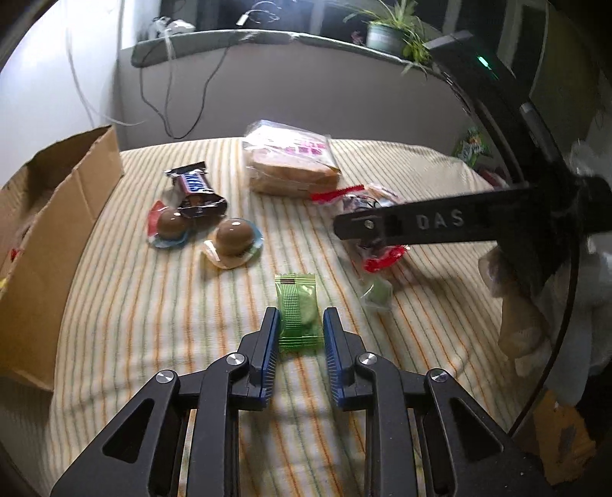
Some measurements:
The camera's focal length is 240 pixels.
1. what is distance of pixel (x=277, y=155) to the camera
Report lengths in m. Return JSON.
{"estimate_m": 0.20}
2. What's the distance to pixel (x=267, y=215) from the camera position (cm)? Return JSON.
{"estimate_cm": 19}
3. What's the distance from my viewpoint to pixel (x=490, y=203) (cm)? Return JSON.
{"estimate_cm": 6}
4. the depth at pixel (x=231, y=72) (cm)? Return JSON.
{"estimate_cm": 44}
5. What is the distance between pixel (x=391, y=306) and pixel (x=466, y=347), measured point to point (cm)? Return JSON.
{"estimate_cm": 7}
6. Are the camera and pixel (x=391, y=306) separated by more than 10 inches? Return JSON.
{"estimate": false}
